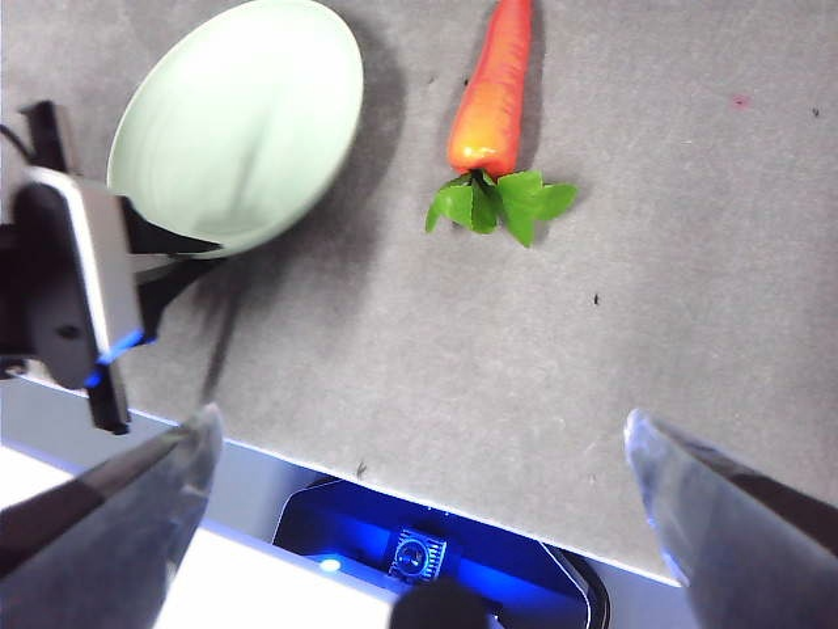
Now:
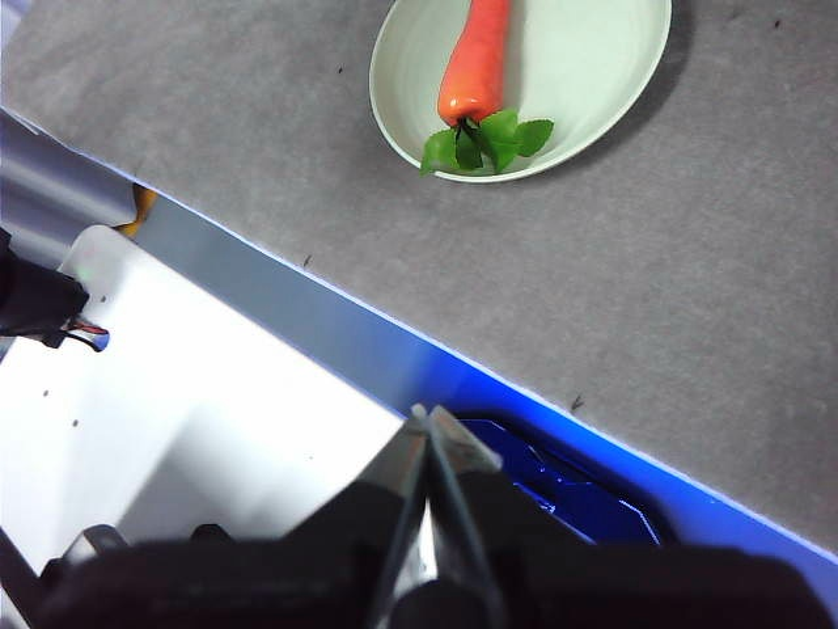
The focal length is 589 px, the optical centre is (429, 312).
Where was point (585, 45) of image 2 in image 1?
[311, 124]
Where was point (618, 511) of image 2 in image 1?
hidden
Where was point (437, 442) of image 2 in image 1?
on the gripper
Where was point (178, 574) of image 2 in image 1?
on the gripper
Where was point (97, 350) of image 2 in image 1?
out of view
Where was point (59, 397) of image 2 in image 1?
out of view
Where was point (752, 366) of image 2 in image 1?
[499, 396]
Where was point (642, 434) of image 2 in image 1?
[421, 483]
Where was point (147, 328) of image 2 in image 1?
out of view
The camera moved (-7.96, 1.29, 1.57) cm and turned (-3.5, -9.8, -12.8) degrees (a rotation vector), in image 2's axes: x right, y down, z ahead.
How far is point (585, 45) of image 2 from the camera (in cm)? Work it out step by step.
Match in image 1: (311, 124)
Lens distortion: small
Corrected for the turn = (311, 124) rotated by (3.5, 9.8, 12.8) degrees = (460, 76)
Shift in x = 460 − 585 = -125 px
Pixels from centre = 460 − 429 = 31 px
Depth = (focal length × move right − pixels from centre × move ahead) ÷ shift = (589 × (-7.96) − 31 × 1.57) ÷ (-125) = (-4688.44 − 48.67) ÷ (-125) = -4737.11 ÷ (-125) = 37.9 cm
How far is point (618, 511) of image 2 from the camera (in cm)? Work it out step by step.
Match in image 1: hidden, so can't triangulate
Depth by eye ≈ 86.9 cm
